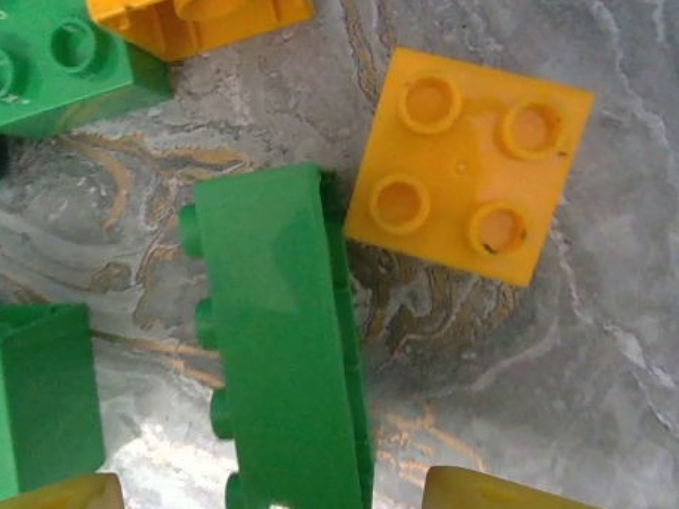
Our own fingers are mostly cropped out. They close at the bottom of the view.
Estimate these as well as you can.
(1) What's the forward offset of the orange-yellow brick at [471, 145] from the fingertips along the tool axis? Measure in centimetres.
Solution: 2.1 centimetres
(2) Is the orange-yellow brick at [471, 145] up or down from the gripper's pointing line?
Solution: up
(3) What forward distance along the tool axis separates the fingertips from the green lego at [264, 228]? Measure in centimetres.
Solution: 1.2 centimetres
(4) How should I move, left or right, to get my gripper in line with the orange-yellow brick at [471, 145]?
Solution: right
